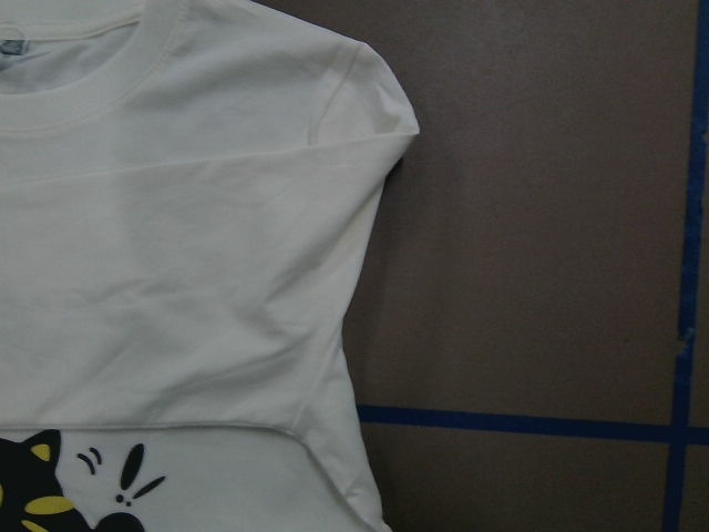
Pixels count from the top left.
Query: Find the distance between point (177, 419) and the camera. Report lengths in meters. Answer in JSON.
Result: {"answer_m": 0.294}
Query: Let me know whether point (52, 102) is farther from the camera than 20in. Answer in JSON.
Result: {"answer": false}
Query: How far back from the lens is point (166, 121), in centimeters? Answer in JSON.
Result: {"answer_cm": 30.6}
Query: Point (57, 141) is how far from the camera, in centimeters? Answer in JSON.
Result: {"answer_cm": 30.6}
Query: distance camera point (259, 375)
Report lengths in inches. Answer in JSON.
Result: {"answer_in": 11.7}
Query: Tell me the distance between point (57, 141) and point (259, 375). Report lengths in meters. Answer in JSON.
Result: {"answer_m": 0.185}
